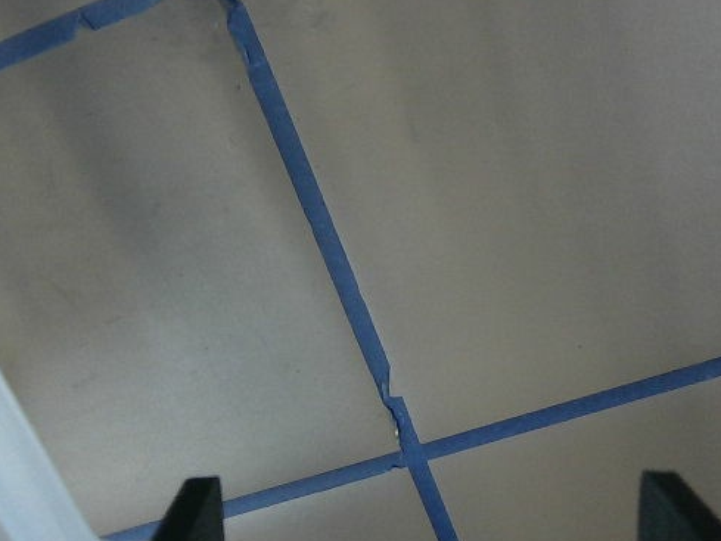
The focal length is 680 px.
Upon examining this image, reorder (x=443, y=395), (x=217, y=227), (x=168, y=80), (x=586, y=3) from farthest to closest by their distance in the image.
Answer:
(x=443, y=395) → (x=217, y=227) → (x=168, y=80) → (x=586, y=3)

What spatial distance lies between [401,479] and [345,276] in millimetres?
114

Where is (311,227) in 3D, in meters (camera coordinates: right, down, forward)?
(-0.021, -0.019, 0.302)

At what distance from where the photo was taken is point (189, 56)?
0.909 ft

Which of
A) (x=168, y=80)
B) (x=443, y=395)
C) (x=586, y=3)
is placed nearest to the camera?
(x=586, y=3)

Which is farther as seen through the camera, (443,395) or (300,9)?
(443,395)

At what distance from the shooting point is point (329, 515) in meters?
0.360

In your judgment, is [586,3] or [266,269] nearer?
[586,3]

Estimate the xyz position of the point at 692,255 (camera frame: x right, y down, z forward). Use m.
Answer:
(0.147, -0.006, 0.297)

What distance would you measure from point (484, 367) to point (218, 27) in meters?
0.192

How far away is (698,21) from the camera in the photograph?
26.1 centimetres

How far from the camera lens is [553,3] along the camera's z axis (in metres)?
0.261

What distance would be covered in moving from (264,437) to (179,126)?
0.157 m

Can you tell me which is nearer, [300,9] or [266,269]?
[300,9]

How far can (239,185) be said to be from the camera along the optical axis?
0.972ft

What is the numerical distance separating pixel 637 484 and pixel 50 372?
0.295 metres

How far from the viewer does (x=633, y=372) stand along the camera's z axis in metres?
0.320

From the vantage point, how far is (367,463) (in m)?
0.347

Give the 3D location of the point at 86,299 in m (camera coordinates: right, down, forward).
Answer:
(-0.127, 0.014, 0.321)

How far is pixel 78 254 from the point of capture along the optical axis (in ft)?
1.025

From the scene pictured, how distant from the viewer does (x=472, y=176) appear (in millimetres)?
289

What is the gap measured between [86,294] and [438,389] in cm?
17.1

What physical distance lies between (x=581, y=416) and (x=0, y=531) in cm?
30.9
